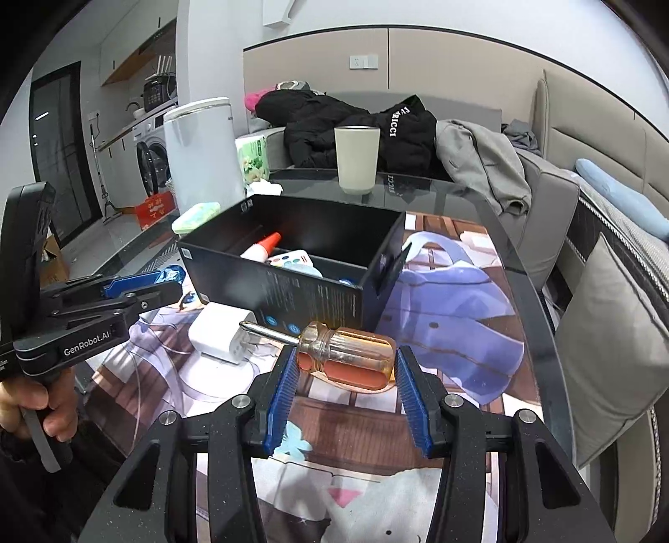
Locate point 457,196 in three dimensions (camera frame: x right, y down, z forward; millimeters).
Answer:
(232, -195, 478)

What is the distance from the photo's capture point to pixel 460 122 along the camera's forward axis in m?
0.73

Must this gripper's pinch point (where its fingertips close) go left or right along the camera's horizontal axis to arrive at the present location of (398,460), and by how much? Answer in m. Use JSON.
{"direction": "right", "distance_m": 0.030}

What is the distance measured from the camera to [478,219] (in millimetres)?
389

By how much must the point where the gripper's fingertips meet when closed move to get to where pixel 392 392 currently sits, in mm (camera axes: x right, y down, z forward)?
(30, 34, 35)

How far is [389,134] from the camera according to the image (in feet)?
2.45

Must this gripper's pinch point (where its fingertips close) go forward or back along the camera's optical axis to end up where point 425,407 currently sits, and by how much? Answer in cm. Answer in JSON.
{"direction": "back", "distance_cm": 5.7}

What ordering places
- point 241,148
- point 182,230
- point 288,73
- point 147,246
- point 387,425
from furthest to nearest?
point 288,73 > point 241,148 > point 147,246 > point 182,230 > point 387,425

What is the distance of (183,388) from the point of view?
6.27 inches

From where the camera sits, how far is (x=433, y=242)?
319 millimetres

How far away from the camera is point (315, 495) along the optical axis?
0.11 metres

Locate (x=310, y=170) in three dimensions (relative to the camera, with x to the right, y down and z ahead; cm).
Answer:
(-9.8, -31.8, 62.8)

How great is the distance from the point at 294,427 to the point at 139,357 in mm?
166

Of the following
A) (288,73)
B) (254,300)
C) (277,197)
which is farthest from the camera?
(288,73)

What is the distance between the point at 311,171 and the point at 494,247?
0.50 metres

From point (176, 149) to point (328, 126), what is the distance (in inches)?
32.33

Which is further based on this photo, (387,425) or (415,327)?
(415,327)

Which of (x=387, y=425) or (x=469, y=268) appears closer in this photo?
(x=387, y=425)

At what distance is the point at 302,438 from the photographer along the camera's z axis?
0.14m

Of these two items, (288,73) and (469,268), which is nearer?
(469,268)

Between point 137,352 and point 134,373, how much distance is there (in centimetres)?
2.5

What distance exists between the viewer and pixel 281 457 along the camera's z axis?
12.8 cm

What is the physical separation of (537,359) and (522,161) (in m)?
0.91

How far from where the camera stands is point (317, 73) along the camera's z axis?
115.2cm

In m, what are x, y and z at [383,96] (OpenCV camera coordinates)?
(0.203, -1.064, 1.105)

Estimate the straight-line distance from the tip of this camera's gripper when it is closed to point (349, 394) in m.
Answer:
0.05

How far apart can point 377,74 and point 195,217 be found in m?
1.42
